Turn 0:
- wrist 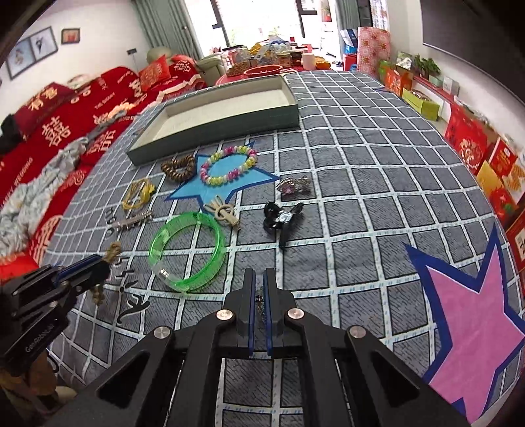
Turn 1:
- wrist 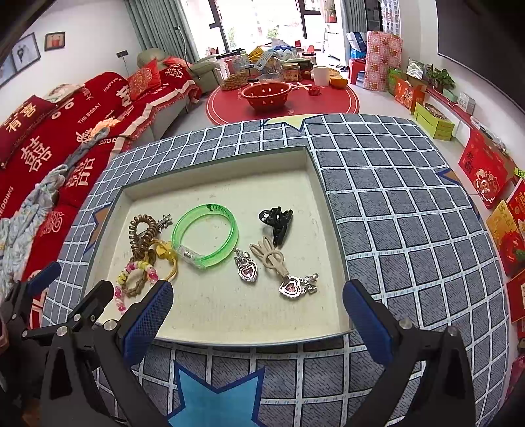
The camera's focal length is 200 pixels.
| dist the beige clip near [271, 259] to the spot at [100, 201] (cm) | 38 |
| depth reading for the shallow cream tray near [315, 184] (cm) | 22 |
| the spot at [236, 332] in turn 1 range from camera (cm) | 16 |
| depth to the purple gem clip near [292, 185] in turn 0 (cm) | 19 |
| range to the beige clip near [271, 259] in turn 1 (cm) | 18 |
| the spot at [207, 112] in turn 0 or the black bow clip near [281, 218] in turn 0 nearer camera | black bow clip near [281, 218] in turn 0 |
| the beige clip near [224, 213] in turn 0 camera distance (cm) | 19 |
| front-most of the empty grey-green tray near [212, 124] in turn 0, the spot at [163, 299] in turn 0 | spot at [163, 299] in turn 0 |
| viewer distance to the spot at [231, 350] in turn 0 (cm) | 6 |
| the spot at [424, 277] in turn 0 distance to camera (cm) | 11 |
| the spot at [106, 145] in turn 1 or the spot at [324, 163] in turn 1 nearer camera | spot at [324, 163] in turn 1 |
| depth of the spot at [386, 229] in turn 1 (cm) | 18 |
